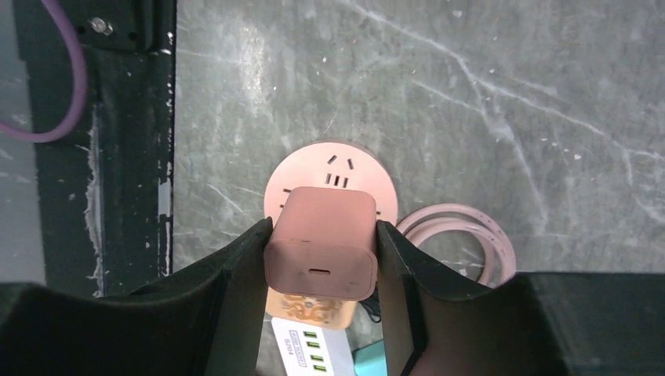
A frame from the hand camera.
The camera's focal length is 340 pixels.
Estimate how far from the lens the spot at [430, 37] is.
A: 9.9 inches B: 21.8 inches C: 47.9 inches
A
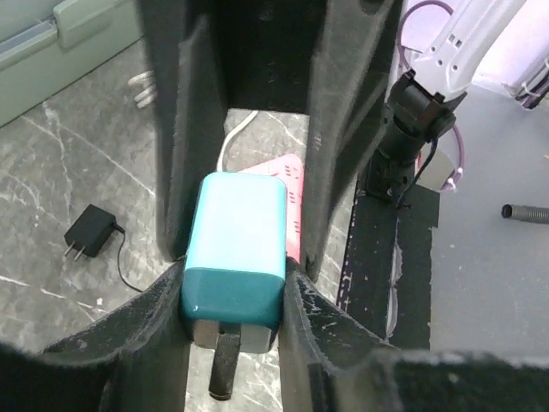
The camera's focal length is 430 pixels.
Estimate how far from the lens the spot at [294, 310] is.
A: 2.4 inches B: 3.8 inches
B
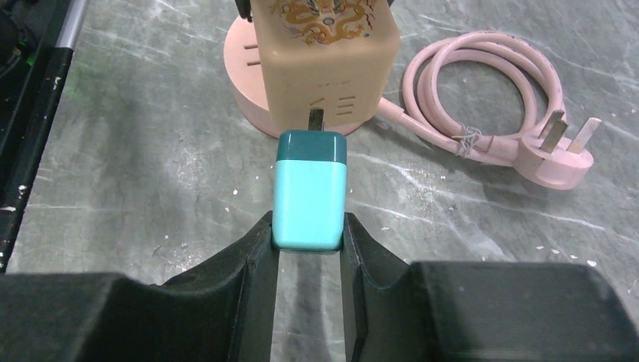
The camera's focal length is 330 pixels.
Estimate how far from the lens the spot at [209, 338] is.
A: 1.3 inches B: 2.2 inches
B
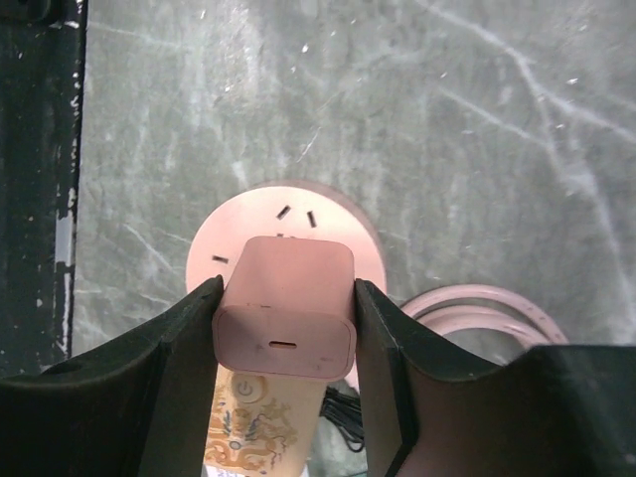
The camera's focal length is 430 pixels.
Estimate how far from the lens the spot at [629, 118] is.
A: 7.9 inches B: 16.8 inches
A
